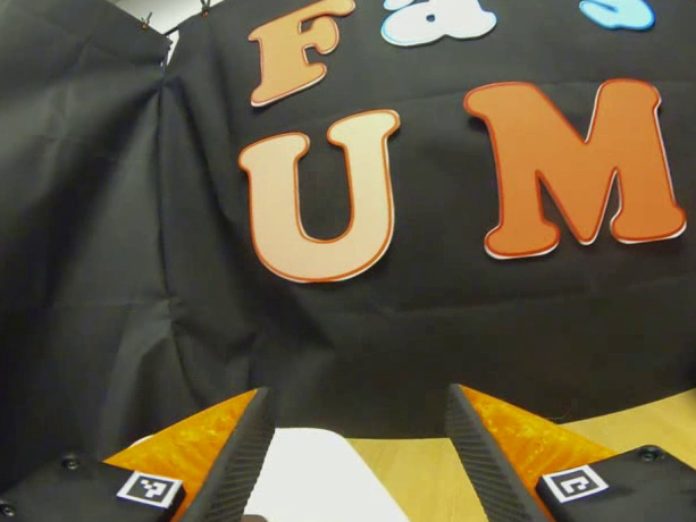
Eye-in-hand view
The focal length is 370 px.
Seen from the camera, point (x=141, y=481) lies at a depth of 3 in.
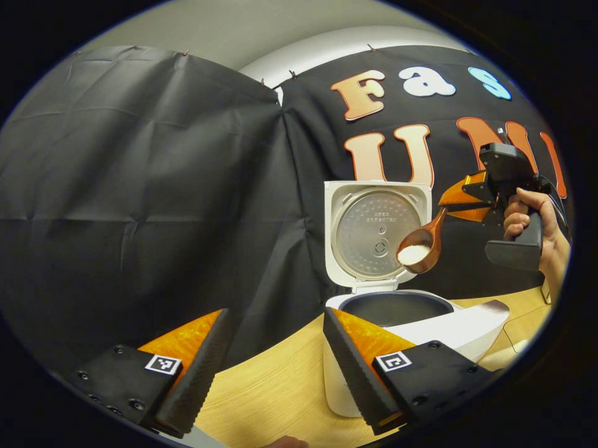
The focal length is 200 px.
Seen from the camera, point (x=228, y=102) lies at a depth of 28 in.
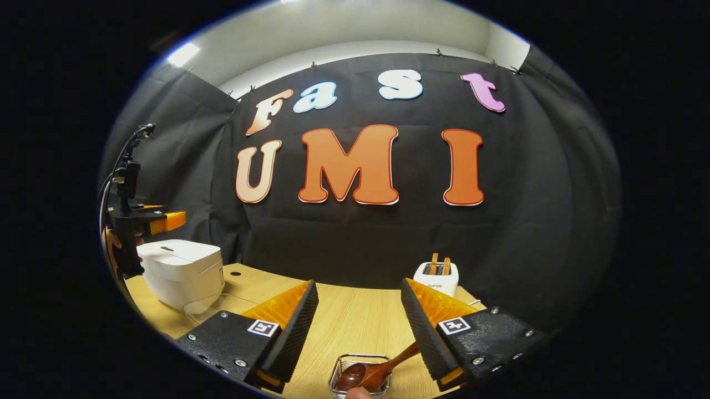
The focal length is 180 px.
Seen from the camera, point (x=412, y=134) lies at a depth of 22 in.
